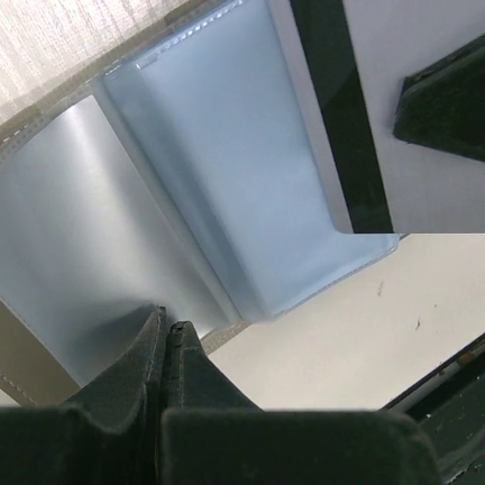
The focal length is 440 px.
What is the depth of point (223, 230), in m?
0.14
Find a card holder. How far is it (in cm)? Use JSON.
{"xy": [167, 191], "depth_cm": 13.2}
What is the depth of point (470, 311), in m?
0.22
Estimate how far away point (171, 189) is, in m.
0.13
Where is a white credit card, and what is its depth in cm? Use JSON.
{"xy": [353, 51], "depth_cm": 10.8}
